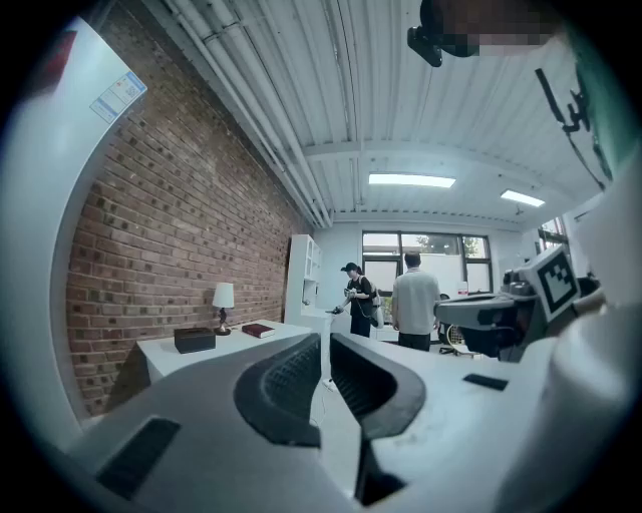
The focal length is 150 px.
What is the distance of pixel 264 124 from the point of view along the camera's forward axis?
41.66 inches

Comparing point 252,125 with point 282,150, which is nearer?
point 252,125

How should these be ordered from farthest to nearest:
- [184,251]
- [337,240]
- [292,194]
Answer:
1. [337,240]
2. [292,194]
3. [184,251]

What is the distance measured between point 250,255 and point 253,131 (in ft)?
4.40

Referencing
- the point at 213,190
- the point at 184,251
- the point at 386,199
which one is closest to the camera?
the point at 184,251

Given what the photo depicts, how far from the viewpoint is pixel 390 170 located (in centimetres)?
201.7

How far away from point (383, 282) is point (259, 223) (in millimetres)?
2865

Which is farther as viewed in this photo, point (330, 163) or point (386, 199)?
point (386, 199)

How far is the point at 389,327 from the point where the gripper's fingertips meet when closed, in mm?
3377

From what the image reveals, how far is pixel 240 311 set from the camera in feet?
4.23

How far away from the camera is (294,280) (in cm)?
211.3

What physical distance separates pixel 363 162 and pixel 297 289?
200.8cm

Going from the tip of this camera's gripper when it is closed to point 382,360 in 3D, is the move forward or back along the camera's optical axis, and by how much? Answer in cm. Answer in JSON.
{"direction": "back", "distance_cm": 4.8}

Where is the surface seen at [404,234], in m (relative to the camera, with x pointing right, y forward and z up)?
(2.028, 3.412, 0.577)

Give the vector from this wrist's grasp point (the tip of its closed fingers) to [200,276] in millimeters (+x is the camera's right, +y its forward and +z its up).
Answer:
(-863, 792, -70)

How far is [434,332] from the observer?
2614 millimetres

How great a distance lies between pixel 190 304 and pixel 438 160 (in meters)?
3.15

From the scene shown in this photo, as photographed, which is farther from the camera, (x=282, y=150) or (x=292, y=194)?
(x=292, y=194)

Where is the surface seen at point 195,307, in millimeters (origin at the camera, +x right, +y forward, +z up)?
(-871, 844, -336)

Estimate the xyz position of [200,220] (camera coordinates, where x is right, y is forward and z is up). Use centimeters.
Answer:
(-85.0, 88.3, 26.4)

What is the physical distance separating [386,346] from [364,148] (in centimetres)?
201.9

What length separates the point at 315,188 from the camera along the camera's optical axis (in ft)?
6.82

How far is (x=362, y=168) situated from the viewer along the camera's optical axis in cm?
198.7

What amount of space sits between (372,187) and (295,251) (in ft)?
5.79

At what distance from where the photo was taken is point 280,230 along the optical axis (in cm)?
204.3

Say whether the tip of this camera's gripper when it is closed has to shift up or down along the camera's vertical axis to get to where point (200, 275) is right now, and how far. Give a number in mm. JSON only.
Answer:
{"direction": "down", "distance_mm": 63}

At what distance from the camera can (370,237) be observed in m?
3.54
